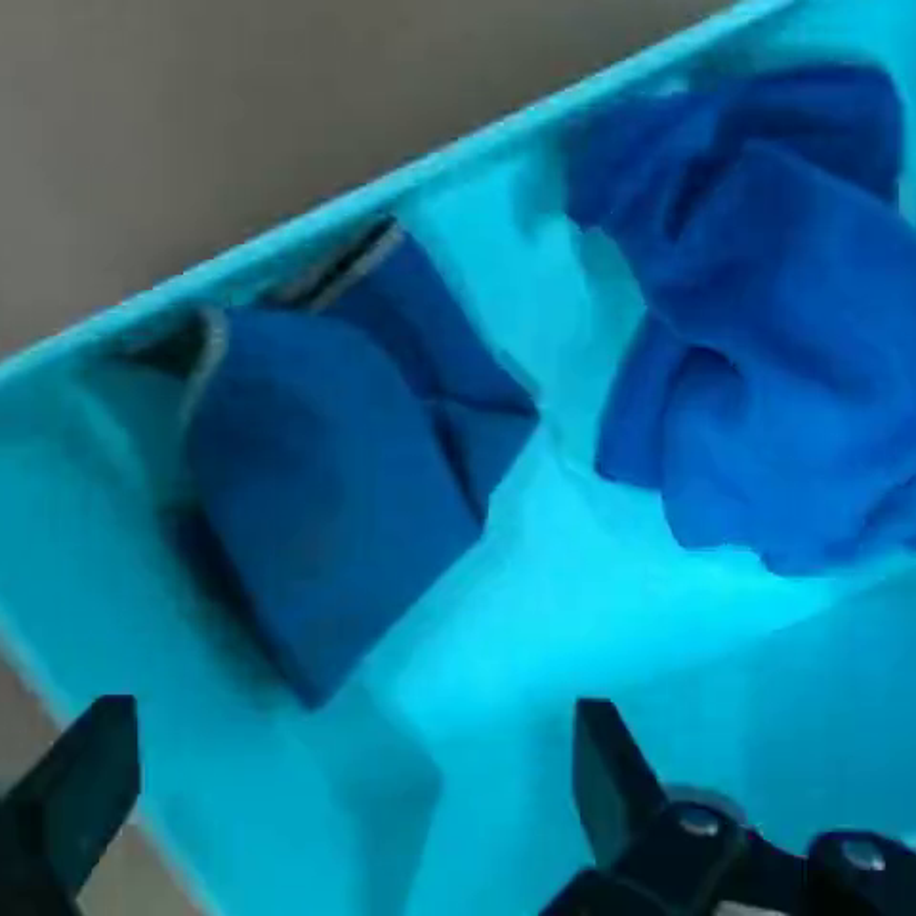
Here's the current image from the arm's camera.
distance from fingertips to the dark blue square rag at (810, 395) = 15 centimetres
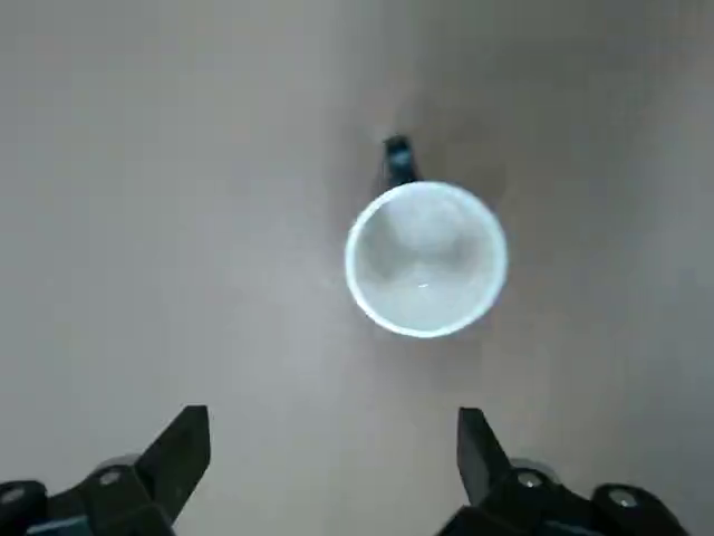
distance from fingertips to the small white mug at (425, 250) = 21 centimetres
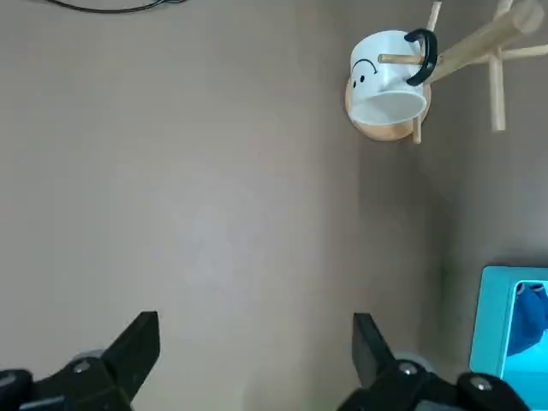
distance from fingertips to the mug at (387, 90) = 34 centimetres
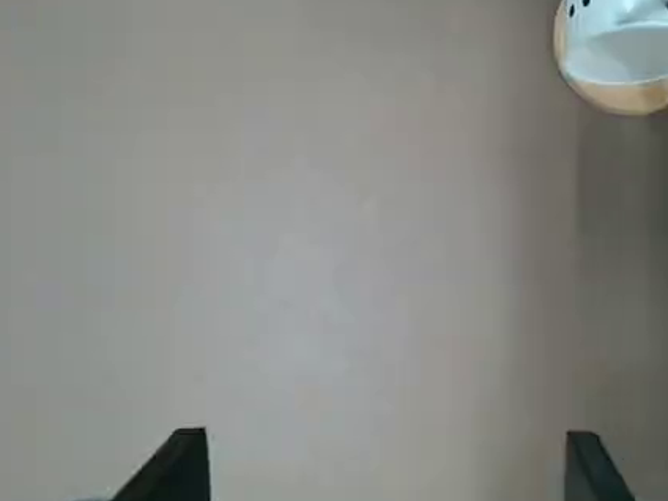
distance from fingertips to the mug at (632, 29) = 34 centimetres
